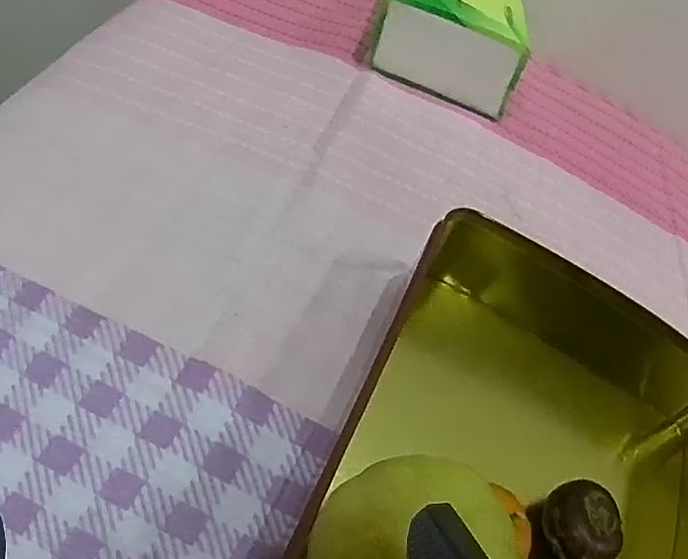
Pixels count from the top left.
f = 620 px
[request] What's the range from the camera to pixel <18, 369>? Give it in centimeters. Just the number.
[reply] 20.8
[request] From pixel <18, 369>, how far is pixel <264, 187>? Give it in centimeters. Just the number.
[reply] 14.8
[request] Please determine how far apart pixel <652, 120> and pixel <130, 206> are. Give it in centimeters. Just the number.
[reply] 44.9
[request] Which is at a greater distance from the camera, pixel <652, 120> or pixel <475, 221>?
[reply] pixel <652, 120>
[request] Need to know the nearer one: pixel <22, 363> or pixel <130, 206>.
[reply] pixel <22, 363>
[request] Depth estimate for pixel <264, 187>, please. Give it in centimeters. Just the number.
[reply] 30.3
[request] Less than 50 centimeters from the camera: is that where pixel <141, 438> is? (yes/no)
[reply] yes
